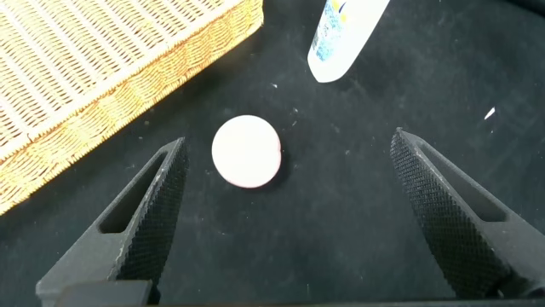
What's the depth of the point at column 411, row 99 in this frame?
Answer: 33cm
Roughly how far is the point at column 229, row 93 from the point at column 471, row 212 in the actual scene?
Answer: 27cm
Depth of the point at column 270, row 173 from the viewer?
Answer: 26cm
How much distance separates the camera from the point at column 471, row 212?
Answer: 8cm
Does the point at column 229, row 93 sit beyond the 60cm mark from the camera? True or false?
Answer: False
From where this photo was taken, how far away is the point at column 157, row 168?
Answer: 10cm
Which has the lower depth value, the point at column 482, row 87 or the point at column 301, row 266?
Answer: The point at column 301, row 266
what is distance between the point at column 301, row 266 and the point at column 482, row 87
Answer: 31cm
